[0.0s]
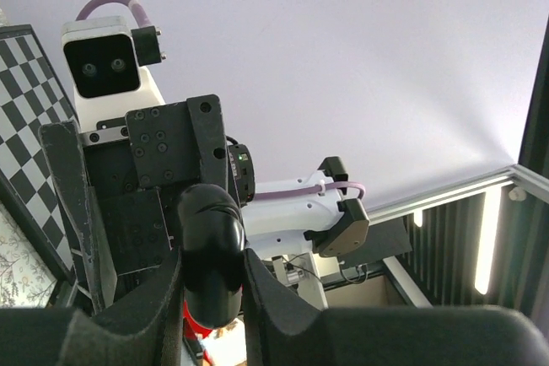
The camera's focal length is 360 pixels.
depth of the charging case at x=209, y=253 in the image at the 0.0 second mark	0.128 m.
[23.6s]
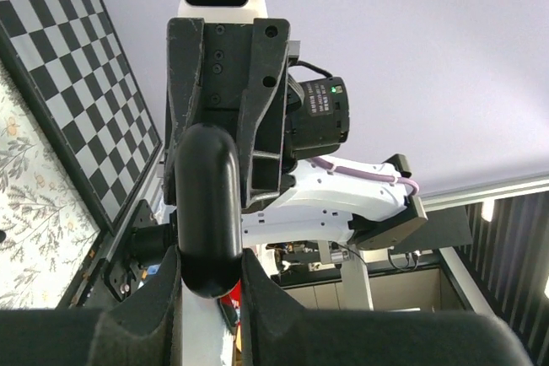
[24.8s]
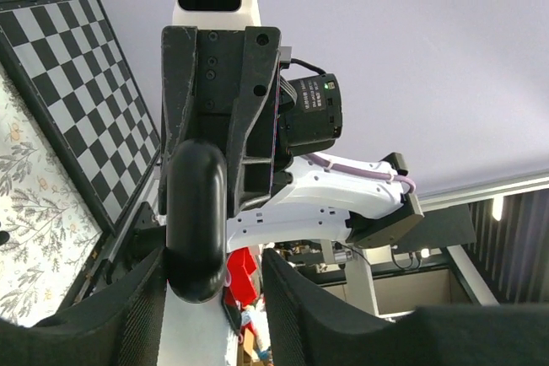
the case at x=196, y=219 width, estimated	0.022 m.
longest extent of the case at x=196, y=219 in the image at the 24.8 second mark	0.062 m.
